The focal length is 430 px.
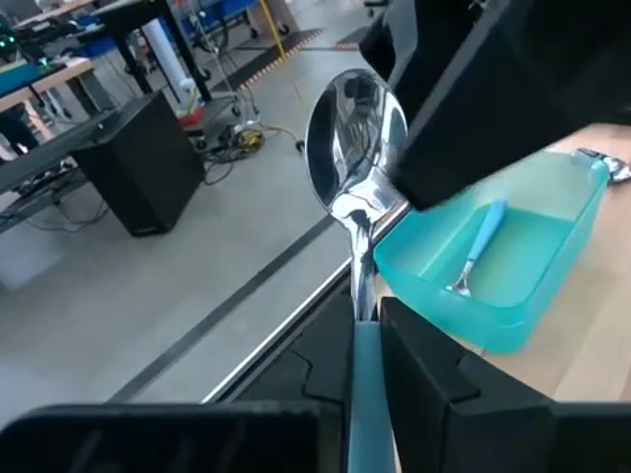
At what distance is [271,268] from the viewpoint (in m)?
1.831

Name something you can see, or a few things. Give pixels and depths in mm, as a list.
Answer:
- silver spoon (355, 145): 115 mm

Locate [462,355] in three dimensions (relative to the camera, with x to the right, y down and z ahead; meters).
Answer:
(0.025, 0.020, 0.072)

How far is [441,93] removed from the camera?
8.7cm

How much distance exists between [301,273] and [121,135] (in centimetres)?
111.3

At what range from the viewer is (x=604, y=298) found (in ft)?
1.064

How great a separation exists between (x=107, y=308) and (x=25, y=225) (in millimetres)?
1501

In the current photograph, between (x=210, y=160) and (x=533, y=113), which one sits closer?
(x=533, y=113)

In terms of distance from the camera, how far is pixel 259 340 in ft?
5.058

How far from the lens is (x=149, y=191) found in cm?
219.7

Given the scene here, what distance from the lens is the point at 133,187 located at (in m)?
2.131

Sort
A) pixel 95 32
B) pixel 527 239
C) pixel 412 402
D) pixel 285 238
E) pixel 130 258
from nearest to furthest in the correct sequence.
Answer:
1. pixel 412 402
2. pixel 527 239
3. pixel 285 238
4. pixel 130 258
5. pixel 95 32

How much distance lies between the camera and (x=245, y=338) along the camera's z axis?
157.1cm

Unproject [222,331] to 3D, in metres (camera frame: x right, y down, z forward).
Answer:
(-0.355, 0.366, 1.641)

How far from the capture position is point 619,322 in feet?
1.002

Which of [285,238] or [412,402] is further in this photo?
[285,238]

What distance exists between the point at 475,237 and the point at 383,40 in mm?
286

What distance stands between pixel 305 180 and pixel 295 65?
196.8 cm
